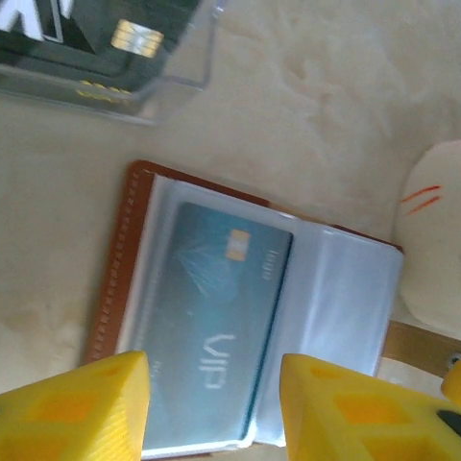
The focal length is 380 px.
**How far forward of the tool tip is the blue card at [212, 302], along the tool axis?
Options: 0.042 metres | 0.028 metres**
0.042 metres

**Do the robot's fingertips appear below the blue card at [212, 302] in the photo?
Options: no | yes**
yes

